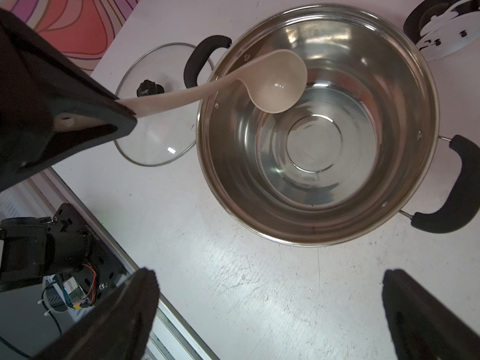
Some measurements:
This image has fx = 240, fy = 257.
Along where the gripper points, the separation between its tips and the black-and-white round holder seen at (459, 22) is 252 mm.
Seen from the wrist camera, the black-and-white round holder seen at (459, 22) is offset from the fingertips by 218 mm right.
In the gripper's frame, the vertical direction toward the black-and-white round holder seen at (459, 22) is up.
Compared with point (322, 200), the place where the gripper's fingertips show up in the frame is lower.
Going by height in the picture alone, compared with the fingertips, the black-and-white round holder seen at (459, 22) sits higher.
